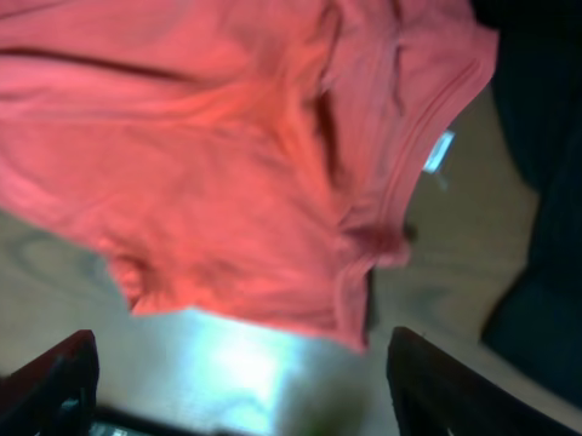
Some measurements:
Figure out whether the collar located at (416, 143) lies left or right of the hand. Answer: right
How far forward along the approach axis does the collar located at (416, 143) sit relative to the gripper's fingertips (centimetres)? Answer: 25.5cm
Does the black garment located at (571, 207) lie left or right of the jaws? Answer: right
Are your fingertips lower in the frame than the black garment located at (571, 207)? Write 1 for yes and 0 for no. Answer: 1
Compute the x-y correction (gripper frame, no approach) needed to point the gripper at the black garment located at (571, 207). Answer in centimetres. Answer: right 25.3cm / down 4.7cm
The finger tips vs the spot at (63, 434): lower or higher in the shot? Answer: higher
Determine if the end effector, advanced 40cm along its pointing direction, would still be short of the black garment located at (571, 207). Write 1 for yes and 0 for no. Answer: 0
